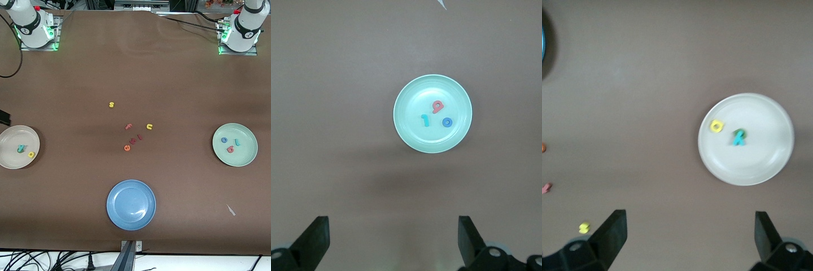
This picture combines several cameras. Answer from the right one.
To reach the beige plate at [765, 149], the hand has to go right.
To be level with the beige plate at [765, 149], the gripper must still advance 12.5 in.
